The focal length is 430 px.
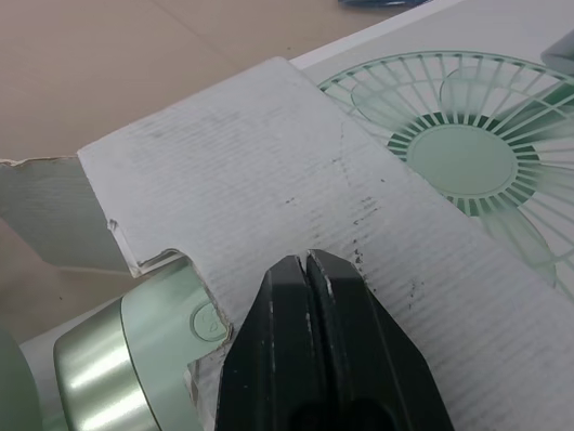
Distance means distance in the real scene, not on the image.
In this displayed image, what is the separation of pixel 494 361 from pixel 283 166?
7.5 cm

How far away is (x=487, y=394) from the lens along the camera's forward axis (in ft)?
0.283

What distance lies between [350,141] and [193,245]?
6.0 centimetres

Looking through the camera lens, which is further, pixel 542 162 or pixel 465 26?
pixel 465 26

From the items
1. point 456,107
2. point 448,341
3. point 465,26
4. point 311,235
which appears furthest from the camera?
point 465,26

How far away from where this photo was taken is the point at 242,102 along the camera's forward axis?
0.147 m

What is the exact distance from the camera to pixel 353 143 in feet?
0.445

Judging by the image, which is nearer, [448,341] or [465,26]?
[448,341]

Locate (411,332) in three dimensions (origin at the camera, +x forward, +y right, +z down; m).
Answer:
(0.097, 0.028, 0.027)

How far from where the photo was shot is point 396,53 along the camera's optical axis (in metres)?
0.165

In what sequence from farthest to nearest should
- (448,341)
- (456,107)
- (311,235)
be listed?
(456,107)
(311,235)
(448,341)

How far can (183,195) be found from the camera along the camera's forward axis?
122 mm

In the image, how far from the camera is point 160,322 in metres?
0.111

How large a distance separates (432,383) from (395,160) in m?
0.080

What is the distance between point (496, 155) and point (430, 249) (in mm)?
41

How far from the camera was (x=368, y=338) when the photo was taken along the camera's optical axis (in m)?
0.067

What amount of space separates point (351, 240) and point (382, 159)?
31mm

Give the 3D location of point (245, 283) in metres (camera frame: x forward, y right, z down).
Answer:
(0.105, -0.010, 0.017)

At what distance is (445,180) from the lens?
125mm

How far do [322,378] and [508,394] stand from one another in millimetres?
48

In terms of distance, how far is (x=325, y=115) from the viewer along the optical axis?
0.472 ft

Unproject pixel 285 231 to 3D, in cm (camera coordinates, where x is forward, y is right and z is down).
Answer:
(11.6, -0.1, 0.4)

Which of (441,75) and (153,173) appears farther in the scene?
(441,75)
